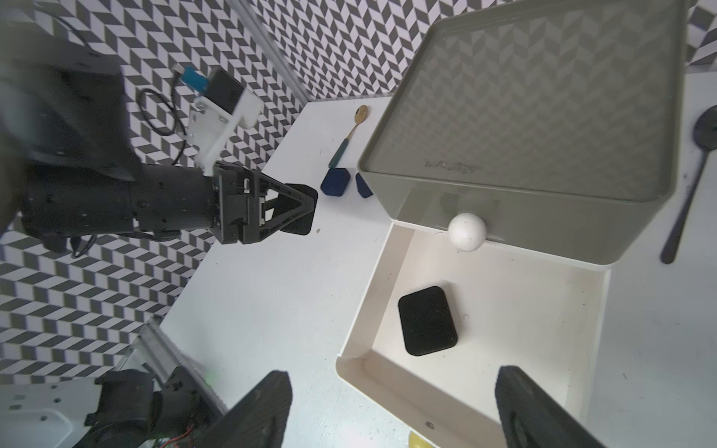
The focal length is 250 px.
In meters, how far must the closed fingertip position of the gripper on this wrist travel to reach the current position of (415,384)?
0.192

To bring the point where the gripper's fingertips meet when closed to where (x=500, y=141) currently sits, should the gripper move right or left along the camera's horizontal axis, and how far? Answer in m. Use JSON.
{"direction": "right", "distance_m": 0.083}

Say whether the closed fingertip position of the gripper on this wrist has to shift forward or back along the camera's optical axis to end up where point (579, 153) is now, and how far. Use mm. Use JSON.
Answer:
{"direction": "forward", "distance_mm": 56}

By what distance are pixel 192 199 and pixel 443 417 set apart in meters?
0.300

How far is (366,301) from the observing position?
0.911 feet

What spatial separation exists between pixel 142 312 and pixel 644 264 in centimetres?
91.5

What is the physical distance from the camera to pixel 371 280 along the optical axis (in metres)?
0.280

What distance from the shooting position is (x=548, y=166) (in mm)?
155

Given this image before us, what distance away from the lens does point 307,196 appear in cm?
29.5

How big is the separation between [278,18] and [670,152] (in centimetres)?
75.8

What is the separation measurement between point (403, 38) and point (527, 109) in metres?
0.441

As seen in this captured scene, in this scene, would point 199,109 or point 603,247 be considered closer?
point 603,247

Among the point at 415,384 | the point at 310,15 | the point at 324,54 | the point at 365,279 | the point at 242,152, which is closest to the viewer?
the point at 415,384

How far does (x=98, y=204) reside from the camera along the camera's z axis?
186 mm

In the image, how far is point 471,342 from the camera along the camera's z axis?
0.844ft

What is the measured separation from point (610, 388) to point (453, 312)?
16.7 centimetres

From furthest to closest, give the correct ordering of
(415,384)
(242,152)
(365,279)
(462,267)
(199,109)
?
(242,152)
(365,279)
(462,267)
(415,384)
(199,109)

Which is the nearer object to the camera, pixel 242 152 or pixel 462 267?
pixel 462 267

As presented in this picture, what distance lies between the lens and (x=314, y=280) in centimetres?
45.7

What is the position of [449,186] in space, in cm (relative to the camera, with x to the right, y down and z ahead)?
(5.0, -3.1, 17.3)

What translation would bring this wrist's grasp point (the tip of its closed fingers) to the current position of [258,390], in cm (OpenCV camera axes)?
(-4.3, -0.5, -1.5)

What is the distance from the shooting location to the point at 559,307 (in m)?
0.237

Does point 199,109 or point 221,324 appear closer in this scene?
point 199,109

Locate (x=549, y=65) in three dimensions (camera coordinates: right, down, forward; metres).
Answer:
(0.130, -0.120, 0.190)

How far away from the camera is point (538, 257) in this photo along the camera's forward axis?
20.1 centimetres

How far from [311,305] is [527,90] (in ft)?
1.314

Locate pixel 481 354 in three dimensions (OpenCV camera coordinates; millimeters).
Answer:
(104, 112, 252)
